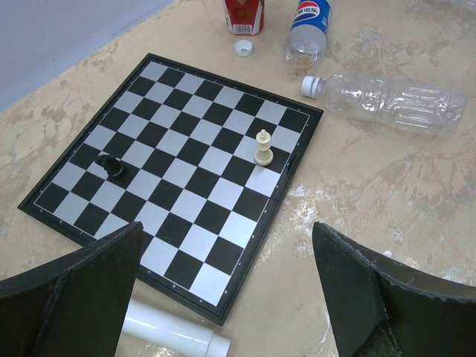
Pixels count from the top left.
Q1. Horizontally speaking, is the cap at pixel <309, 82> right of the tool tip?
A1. Yes.

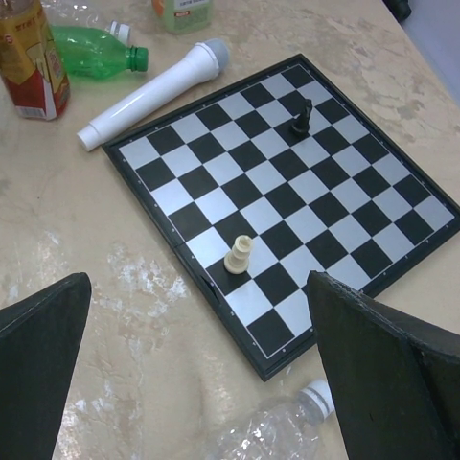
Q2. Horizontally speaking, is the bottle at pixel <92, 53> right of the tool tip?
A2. No.

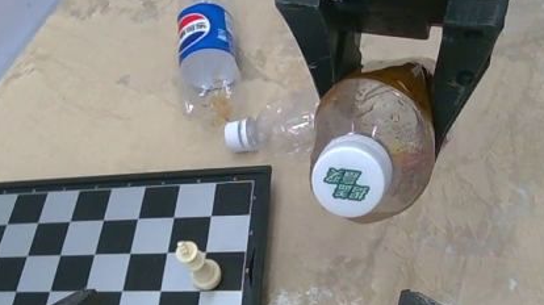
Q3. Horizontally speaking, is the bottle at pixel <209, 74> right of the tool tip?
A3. No.

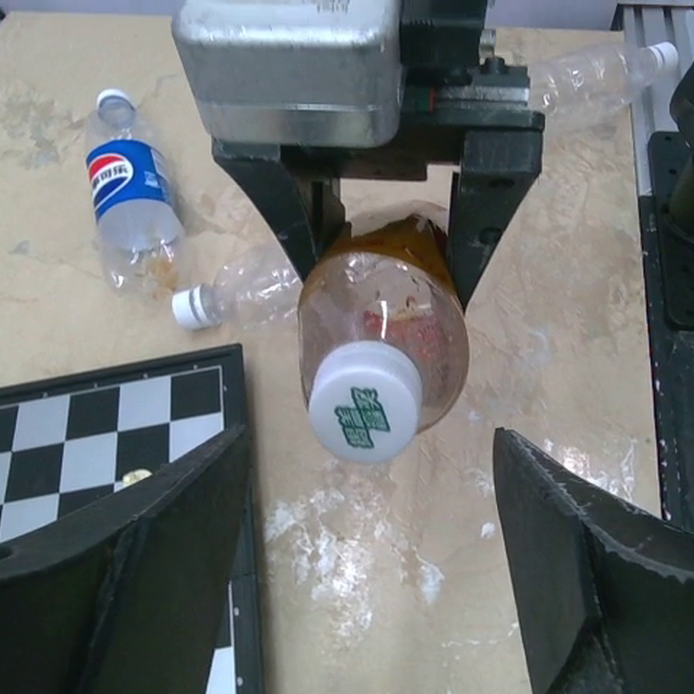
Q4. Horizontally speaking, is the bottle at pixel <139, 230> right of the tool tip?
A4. No.

